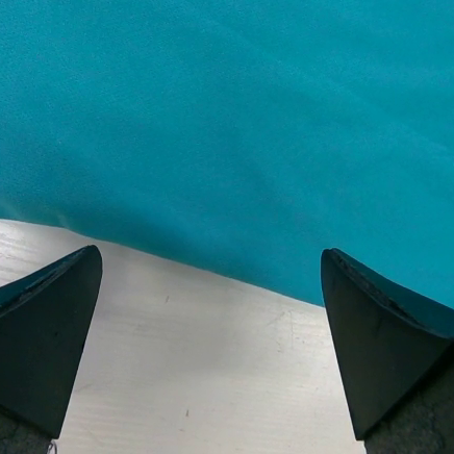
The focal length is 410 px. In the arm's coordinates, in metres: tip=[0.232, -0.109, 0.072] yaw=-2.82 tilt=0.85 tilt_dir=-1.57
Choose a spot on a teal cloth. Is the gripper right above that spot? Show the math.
Teal cloth: at (235, 115)
Spot straight below the gripper: (178, 232)
Offset right in the image ~ 0.028 m
Offset up in the image ~ 0.058 m
Image right, in the arm's axes = (cos(yaw), sin(yaw)) = (cos(-2.82), sin(-2.82)) = (-0.949, -0.316)
Image up, in the arm's axes = (-sin(yaw), cos(yaw)) = (0.316, -0.949)
Move = offset right * image right + offset up * image up = 0.028 * (-0.949, -0.316) + 0.058 * (0.316, -0.949) = (-0.008, -0.064) m
New position = tip + move = (0.232, -0.109) + (-0.008, -0.064) = (0.224, -0.173) m
Distance to move = sqrt((-0.008)**2 + (-0.064)**2) = 0.064 m
Lined up (within 0.02 m)? 0.064 >= 0.02, so no
